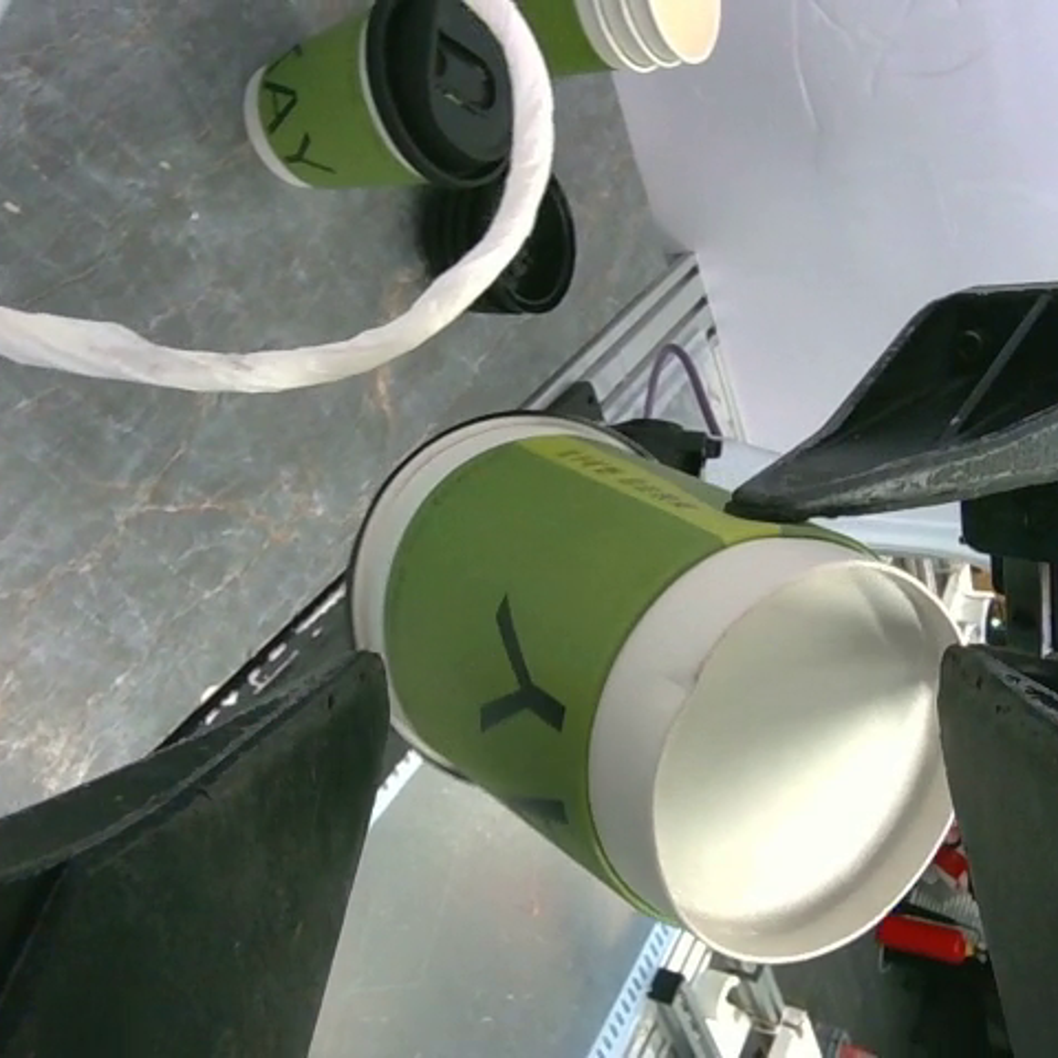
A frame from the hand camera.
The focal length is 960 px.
toward the black lid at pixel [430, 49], the camera-relative depth direction for the cup: farther
The side of the image the black lid must move toward to reach the cup is the right.
Vertical direction in the photo, the cup to the black lid: up.
